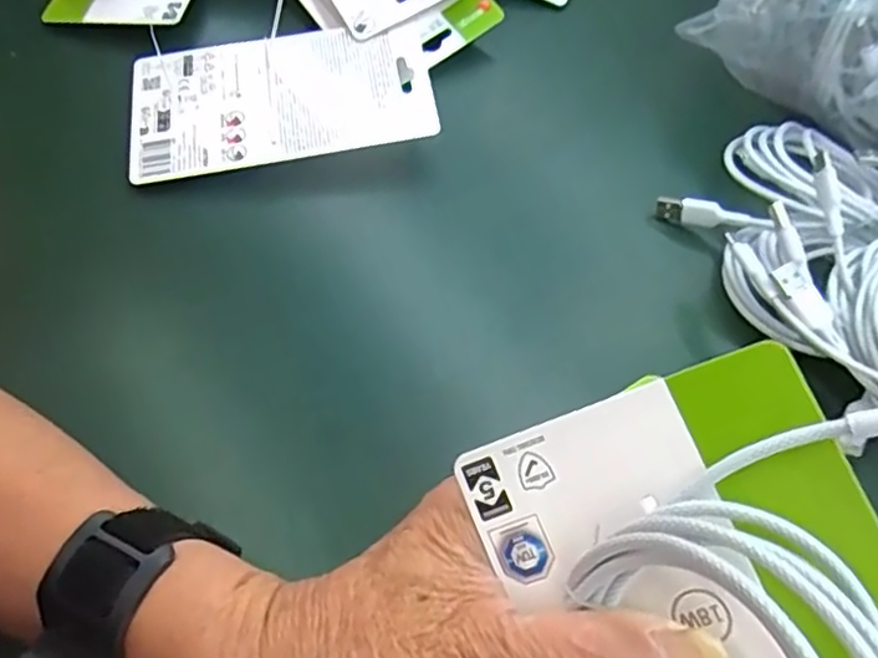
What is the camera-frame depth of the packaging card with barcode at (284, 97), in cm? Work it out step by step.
Edges: (130, 125), (428, 73)
True span across the line of sight ≈ 18.3 cm
Apparent span = sqrt((428 - 130)^2 + (125 - 73)^2) = 303 px
Focal length ≈ 740 px
Depth = focal length * true span / apparent span = 740 * 18.3 / 303 = 44.7 cm
